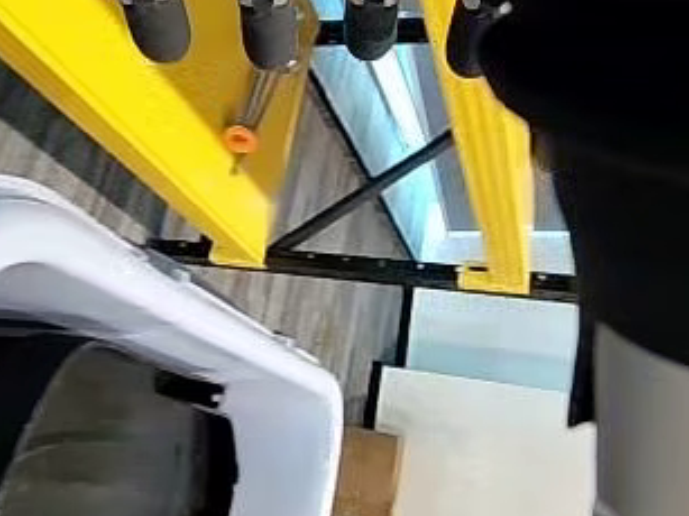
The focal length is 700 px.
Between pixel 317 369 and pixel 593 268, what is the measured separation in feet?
1.26

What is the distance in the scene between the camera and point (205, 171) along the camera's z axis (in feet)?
2.52

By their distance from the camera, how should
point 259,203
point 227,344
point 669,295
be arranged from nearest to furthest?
point 669,295 → point 227,344 → point 259,203

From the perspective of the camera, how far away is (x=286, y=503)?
19.37 inches

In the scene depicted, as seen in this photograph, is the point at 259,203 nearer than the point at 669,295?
No

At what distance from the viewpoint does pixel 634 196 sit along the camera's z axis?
5.8 centimetres

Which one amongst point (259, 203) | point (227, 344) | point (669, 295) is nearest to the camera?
point (669, 295)

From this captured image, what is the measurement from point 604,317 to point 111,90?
0.61 meters

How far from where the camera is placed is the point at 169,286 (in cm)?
27.5

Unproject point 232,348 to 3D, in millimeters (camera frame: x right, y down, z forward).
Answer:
(-54, 43, 335)

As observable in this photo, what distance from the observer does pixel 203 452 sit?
46.0 centimetres

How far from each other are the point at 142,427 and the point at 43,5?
346mm

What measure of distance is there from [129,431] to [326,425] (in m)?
0.16

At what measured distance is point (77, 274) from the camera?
224 millimetres

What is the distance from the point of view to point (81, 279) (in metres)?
0.23

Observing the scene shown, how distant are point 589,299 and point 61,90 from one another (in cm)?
58.5

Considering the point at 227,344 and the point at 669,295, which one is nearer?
the point at 669,295

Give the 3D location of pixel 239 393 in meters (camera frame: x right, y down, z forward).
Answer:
(-0.066, 0.084, 0.443)

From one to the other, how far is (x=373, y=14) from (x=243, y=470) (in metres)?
0.39

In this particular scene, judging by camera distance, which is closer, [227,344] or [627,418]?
[627,418]

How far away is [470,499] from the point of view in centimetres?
184.7

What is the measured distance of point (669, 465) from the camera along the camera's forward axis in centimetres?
6.8

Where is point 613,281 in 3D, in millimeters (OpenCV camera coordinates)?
(24, 2, 64)
